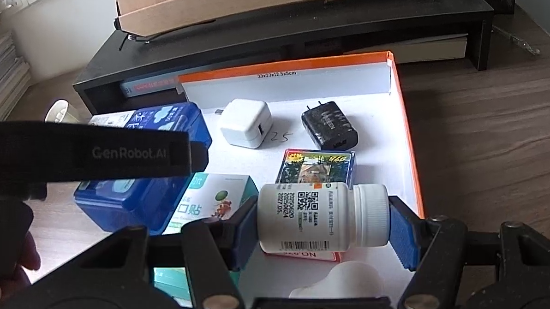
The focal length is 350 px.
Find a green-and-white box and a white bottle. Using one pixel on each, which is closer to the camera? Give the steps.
Green-and-white box: at (212, 194), depth ~ 24.2 cm
White bottle: at (333, 217), depth ~ 12.3 cm
Compare the depths: 12.3 < 24.2
Closer to the camera: white bottle
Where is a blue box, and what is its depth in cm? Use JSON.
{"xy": [115, 205], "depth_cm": 14.7}
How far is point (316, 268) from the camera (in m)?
0.221
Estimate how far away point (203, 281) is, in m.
0.063
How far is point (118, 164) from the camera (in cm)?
9.9
